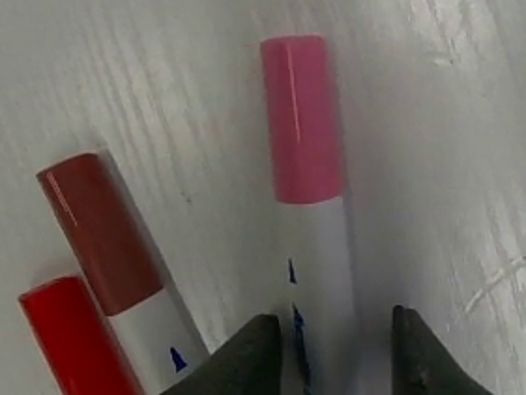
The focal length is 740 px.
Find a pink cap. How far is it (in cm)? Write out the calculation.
Pixel: (302, 105)
Edges: (294, 35), (311, 203)
Span in the image = √((311 − 294)² + (203 − 35)²) = 169 px
True span ≈ 3.1 cm
Depth = focal length × true span ÷ span in the image = 740 × 3.1 ÷ 169 = 13.6 cm
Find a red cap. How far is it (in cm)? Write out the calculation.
Pixel: (88, 367)
Edges: (51, 367), (111, 337)
Span in the image = √((111 − 51)² + (367 − 337)²) = 67 px
True span ≈ 1.3 cm
Depth = focal length × true span ÷ span in the image = 740 × 1.3 ÷ 67 = 14.4 cm
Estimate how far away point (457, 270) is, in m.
0.15
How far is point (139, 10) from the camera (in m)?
0.14
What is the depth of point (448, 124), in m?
0.14
